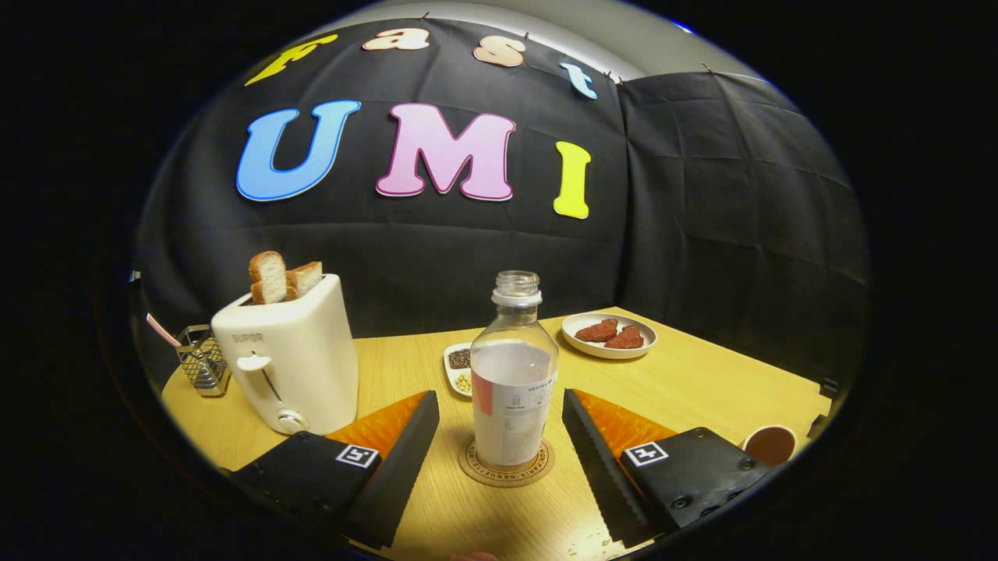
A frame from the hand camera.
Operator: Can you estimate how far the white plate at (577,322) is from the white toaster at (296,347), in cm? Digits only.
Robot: 53.0
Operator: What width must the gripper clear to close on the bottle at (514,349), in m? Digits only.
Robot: 0.055
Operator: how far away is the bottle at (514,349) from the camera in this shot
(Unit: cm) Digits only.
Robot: 15.2
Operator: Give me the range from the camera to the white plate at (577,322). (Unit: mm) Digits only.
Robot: 562
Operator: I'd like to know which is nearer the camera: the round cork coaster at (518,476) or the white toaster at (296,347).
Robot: white toaster
